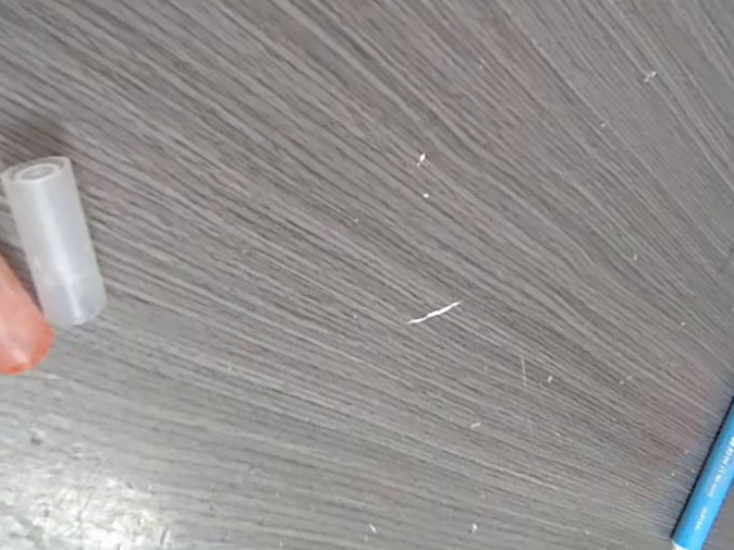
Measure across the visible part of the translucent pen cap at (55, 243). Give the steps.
Actual size ~ 3.8 cm
Edge pixels: (33, 160), (77, 325)
Size in the image = sqrt((77 - 33)**2 + (325 - 160)**2) = 171 px
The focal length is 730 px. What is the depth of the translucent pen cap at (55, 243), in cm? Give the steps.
Depth = focal length * actual size / size in the image = 730 * 3.8 / 171 = 16.2 cm
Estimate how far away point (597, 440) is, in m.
0.36
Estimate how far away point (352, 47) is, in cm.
21.1
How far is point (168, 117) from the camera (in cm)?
18.9
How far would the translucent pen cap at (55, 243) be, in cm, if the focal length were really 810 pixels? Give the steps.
Depth = focal length * actual size / size in the image = 810 * 3.8 / 171 = 18.0 cm
